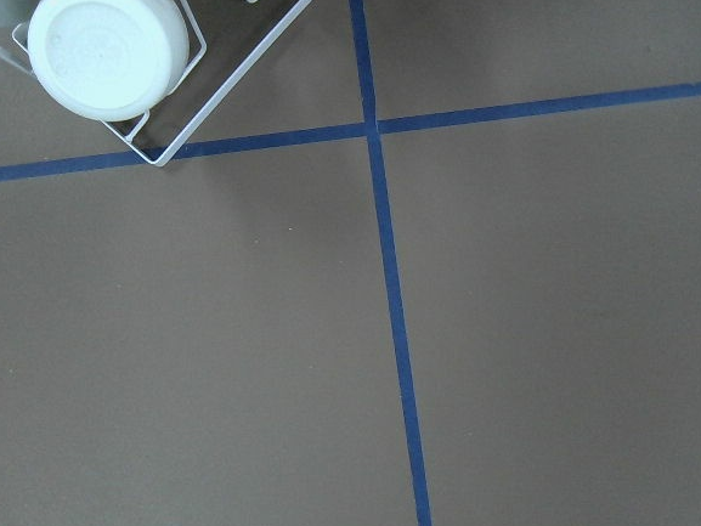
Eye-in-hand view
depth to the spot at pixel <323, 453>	40.6 cm
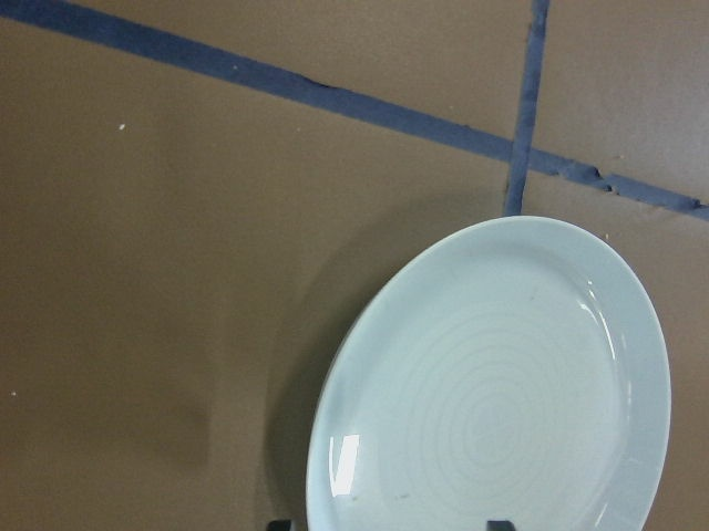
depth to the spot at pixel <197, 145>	16.9 cm
